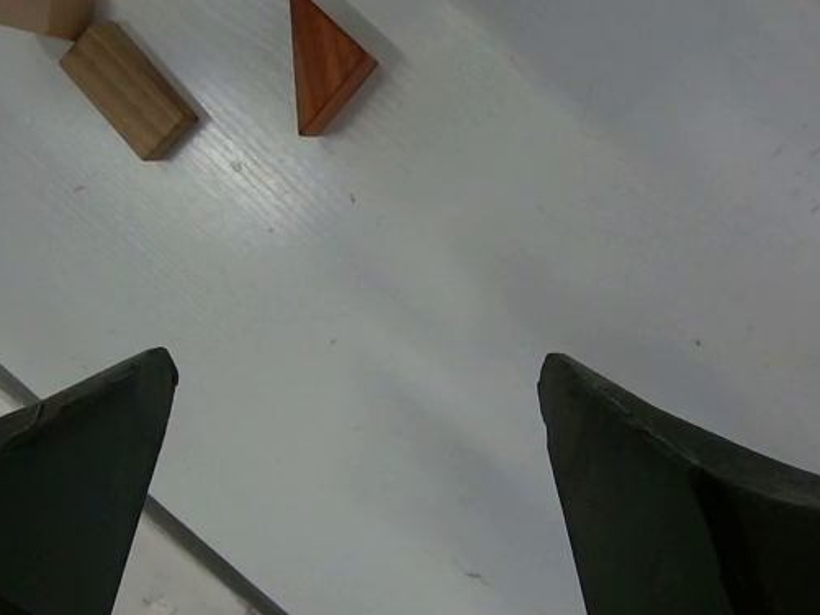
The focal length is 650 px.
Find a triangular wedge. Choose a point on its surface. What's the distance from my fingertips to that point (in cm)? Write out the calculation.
Where the fingertips would meet: pixel (353, 364), depth ≈ 14.9 cm
Triangular wedge: pixel (326, 56), depth ≈ 25.3 cm
Forward = object depth - fingertip depth = 25.3 - 14.9 = 10.4 cm
Right of the fingertips ≈ -1.4 cm
Down from the fingertips ≈ -10.8 cm
Distance = √(forward² + right² + down²) = √(10.4² + (-1.4)² + (-10.8)²) = 15.1 cm
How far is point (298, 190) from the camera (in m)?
0.30
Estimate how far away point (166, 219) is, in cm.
31.1
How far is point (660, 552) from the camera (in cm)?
8.6
